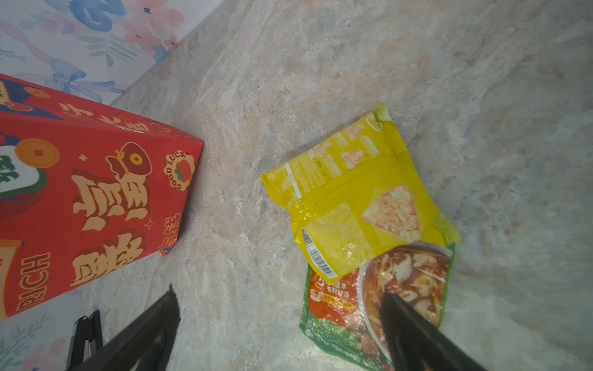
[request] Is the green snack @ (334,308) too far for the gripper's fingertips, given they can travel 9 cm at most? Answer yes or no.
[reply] yes
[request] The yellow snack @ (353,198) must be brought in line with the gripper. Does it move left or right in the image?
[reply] left
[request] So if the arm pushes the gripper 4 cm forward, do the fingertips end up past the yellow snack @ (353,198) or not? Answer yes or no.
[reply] no
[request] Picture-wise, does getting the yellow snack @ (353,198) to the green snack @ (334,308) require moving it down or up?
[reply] down
